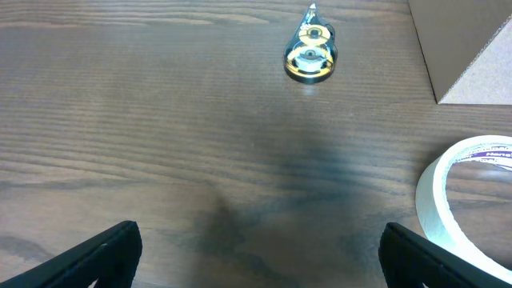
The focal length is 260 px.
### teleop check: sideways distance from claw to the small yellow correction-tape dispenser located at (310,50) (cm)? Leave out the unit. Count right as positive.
+4.5

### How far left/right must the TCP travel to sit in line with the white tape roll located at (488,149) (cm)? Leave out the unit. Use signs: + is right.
+15.0

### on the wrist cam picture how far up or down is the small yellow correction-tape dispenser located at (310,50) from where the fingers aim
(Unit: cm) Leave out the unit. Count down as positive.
-4.6

